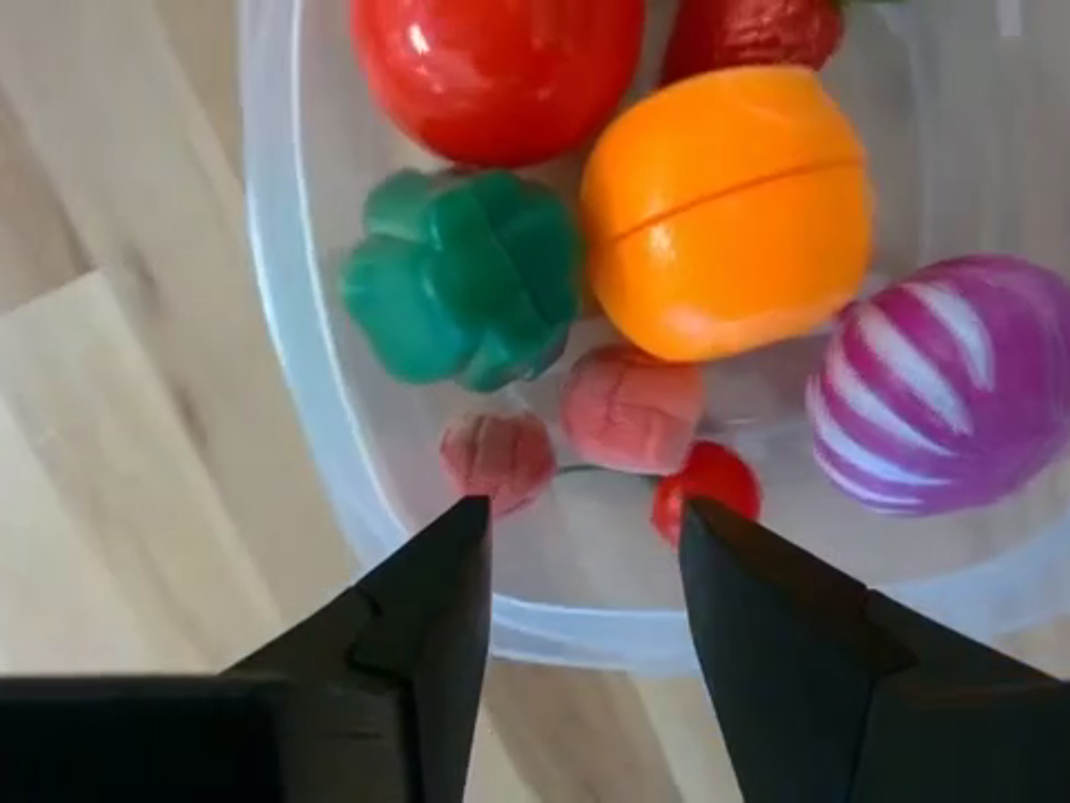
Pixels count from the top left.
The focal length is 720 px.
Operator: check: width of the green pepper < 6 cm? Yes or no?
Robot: yes
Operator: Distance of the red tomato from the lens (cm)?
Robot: 11.7 cm
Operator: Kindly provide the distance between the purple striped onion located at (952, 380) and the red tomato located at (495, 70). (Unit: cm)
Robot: 9.3 cm
